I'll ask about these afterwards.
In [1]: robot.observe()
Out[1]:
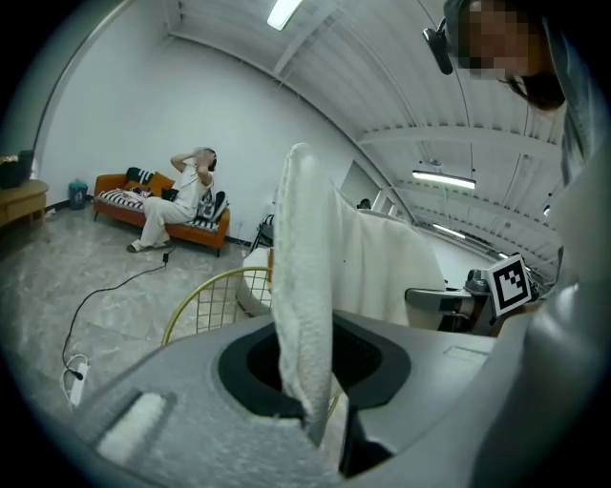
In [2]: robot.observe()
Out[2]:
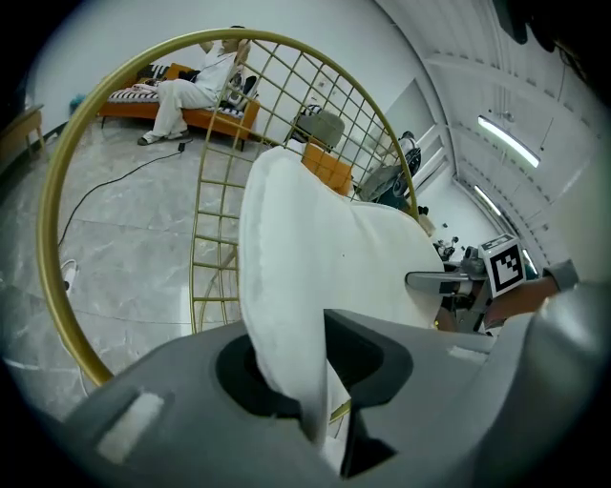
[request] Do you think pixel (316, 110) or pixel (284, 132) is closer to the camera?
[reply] pixel (316, 110)
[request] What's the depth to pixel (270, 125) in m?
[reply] Around 1.65 m.
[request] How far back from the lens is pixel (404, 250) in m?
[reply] I'd say 0.23 m.
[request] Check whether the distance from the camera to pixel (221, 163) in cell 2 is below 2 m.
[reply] Yes.
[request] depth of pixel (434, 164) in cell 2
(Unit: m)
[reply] 3.17 m, roughly.
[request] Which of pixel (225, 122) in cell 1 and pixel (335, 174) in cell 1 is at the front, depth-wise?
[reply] Pixel (225, 122) in cell 1 is closer.
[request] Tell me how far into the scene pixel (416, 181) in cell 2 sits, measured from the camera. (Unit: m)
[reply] Roughly 3.62 m.
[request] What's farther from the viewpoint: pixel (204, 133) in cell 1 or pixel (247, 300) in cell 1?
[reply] Pixel (204, 133) in cell 1, by depth.
